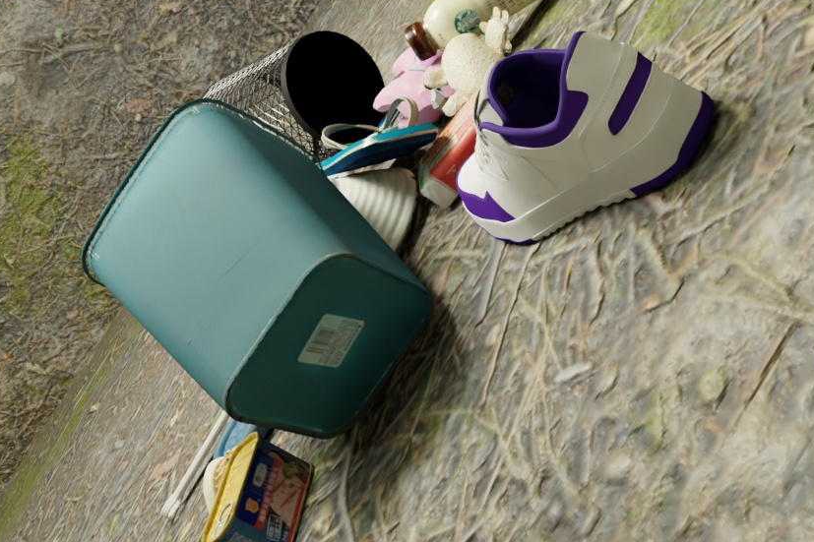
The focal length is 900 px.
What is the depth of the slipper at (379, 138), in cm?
94.5
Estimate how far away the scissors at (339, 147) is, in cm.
115.2
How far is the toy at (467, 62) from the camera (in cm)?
89.5
